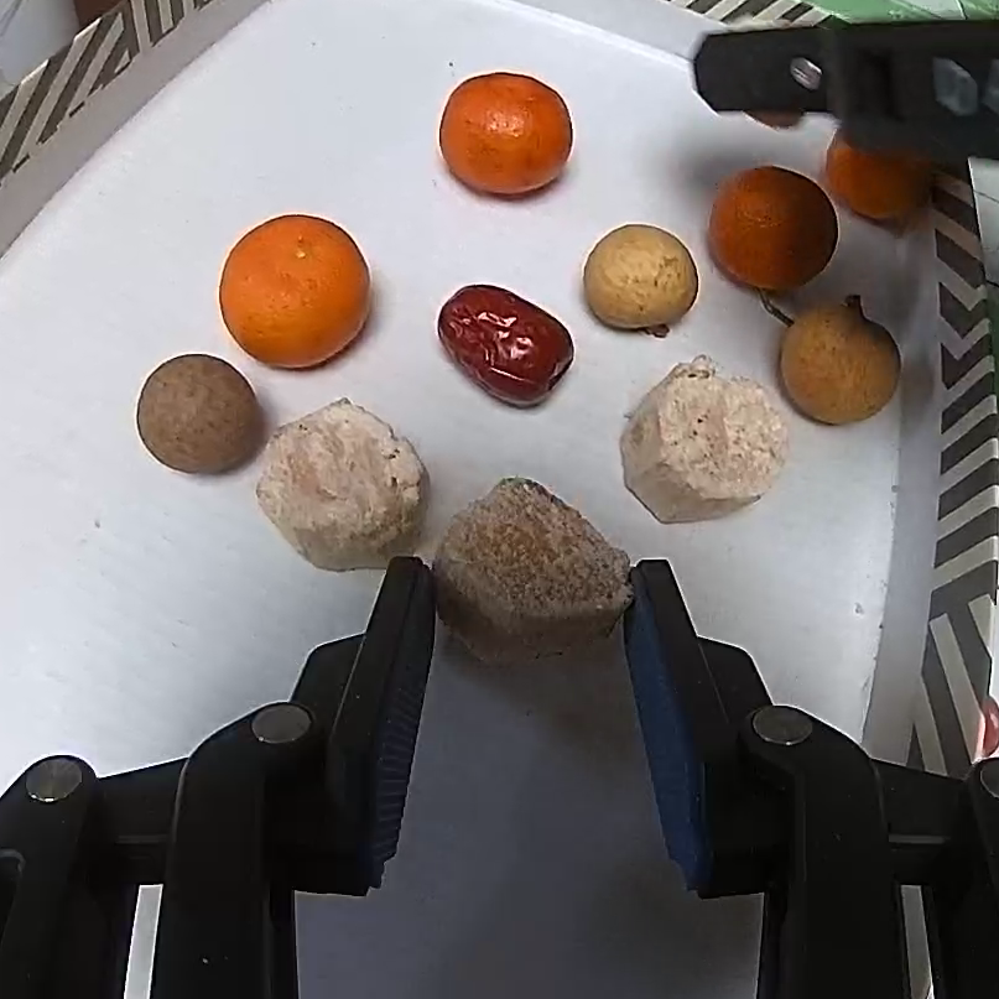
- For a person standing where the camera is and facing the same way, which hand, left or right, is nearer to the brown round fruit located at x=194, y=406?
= left
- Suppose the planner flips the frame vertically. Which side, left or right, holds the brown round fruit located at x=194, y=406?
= left
